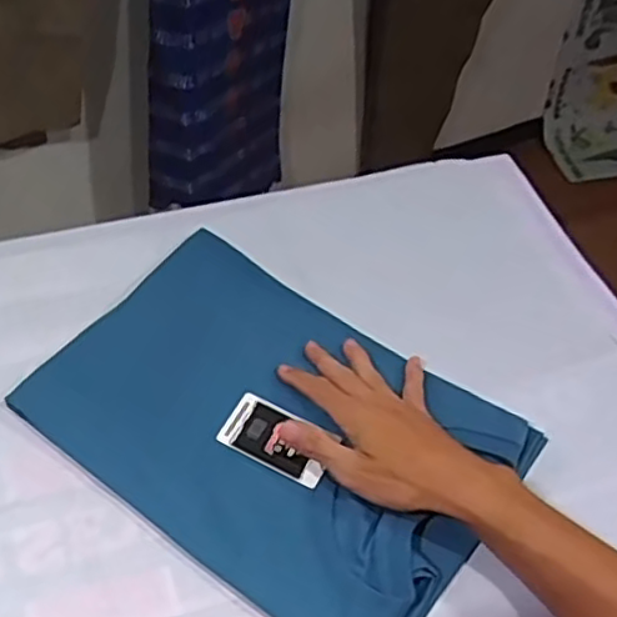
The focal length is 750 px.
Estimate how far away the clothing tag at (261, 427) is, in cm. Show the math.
Edge pixels: (225, 420), (323, 471)
Physical size ≈ 8.5 cm
Size in the image = √((323 - 225)² + (471 - 420)²) = 110 px
Depth = focal length · physical size / size in the image = 750 · 8.5 / 110 = 58.0 cm
